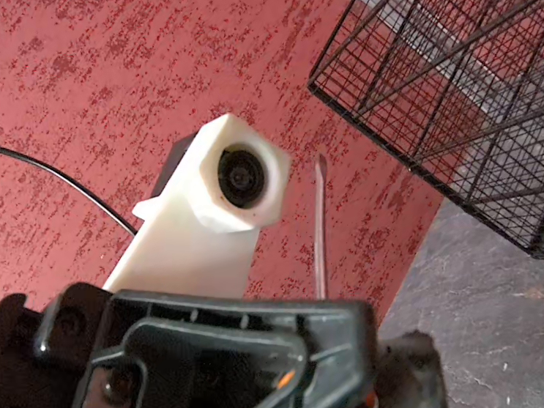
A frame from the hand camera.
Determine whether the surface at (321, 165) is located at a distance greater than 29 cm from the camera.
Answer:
yes
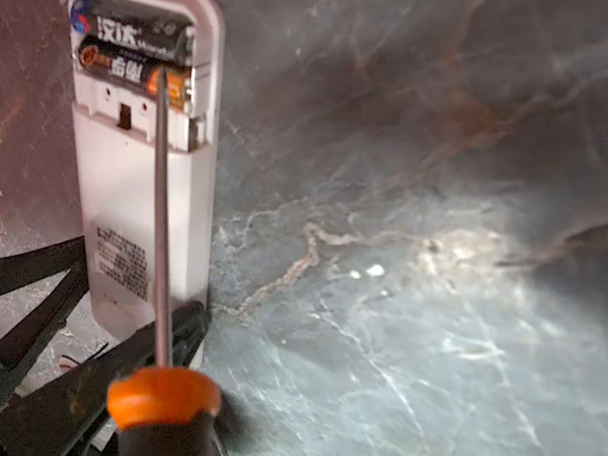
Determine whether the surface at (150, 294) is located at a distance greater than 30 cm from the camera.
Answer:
no
